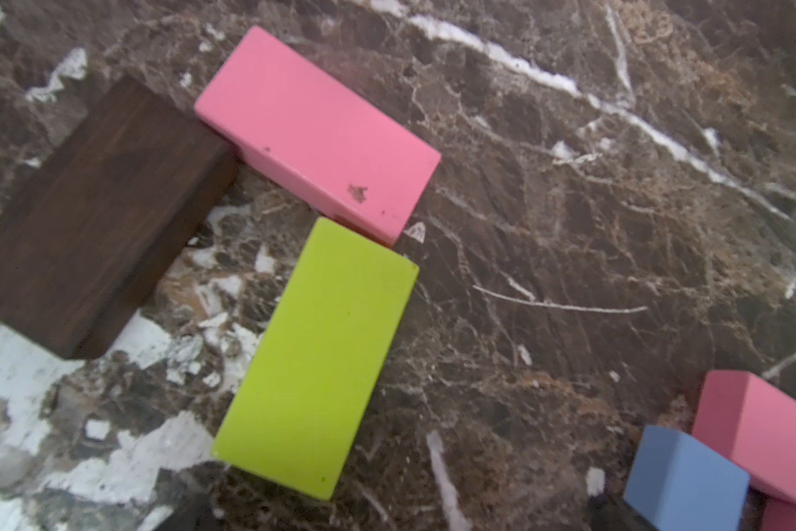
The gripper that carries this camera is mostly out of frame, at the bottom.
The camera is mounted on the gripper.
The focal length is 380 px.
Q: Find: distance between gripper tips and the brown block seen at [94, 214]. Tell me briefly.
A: Something like 9.9cm.
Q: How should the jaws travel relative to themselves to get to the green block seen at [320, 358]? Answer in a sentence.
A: It's 2.1cm to the left, 3.2cm up and 1.7cm forward.
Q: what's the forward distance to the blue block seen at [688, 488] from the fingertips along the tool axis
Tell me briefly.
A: About 1.7cm.
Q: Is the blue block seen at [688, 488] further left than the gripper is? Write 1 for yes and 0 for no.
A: 0
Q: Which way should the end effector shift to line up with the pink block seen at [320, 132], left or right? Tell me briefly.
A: Left, that's it.
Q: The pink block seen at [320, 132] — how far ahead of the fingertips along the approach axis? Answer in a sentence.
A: I'd say 4.8cm.
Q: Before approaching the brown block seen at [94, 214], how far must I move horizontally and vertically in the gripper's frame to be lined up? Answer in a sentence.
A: To center the brown block seen at [94, 214] on the tool axis, the gripper moves 7.1cm to the left and 6.5cm up.
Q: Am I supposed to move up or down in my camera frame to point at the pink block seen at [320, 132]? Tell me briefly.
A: Up, as the camera sees it.
